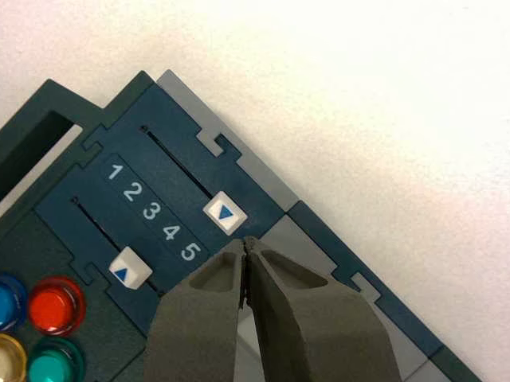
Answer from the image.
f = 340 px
Prompt: Depth estimate for the twin white slider seen at x=129, y=270, please. Use millimeters. A rough figure will do. Digits only.
Response: 167

Prompt: Width of the twin white slider seen at x=129, y=270 please. Use millimeters. A rough figure will do. Digits only.
Response: 19

Prompt: How far is the twin white slider seen at x=129, y=270 located from the top slider seen at x=224, y=212? Use millimeters. A rough figure will do. Digits only.
Response: 55

